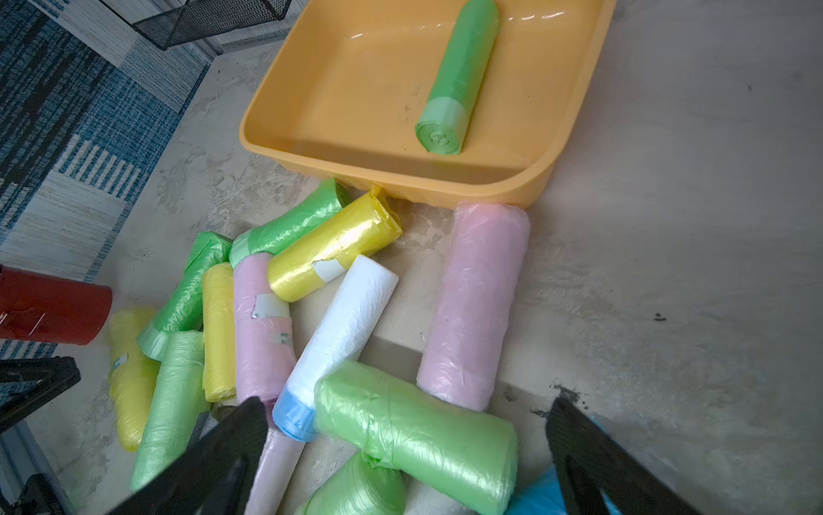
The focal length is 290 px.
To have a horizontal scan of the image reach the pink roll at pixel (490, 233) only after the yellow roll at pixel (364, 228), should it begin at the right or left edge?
left
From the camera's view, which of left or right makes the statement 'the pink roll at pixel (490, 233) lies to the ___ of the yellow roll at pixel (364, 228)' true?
right
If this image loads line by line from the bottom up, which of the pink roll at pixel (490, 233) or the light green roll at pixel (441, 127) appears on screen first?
the pink roll
